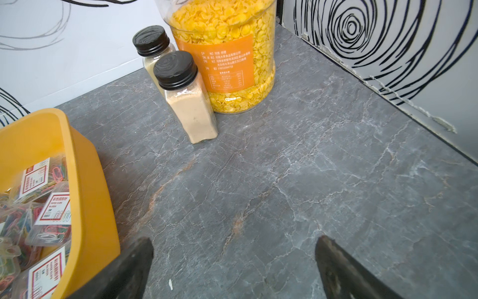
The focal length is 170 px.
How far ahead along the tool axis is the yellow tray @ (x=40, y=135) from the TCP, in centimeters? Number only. 15.0
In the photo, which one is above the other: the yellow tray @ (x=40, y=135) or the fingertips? the yellow tray @ (x=40, y=135)
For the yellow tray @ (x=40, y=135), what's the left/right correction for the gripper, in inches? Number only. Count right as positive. -10.6
